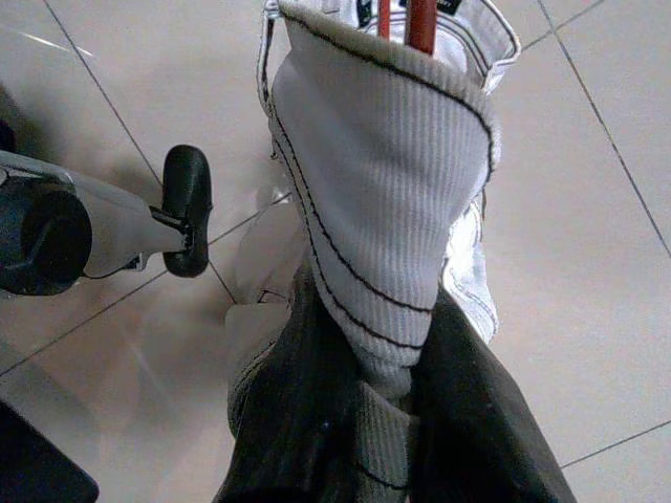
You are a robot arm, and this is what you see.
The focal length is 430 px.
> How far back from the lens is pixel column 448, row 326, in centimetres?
It's 6.7 cm away.
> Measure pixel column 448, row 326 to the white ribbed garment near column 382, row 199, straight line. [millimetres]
Approximately 24 mm.
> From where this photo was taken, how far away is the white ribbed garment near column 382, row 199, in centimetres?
It's 5.7 cm away.
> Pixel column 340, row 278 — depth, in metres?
Somewhere near 0.063 m.
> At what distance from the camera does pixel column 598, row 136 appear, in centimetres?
Looks like 58.5 cm.
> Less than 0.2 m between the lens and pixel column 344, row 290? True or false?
true
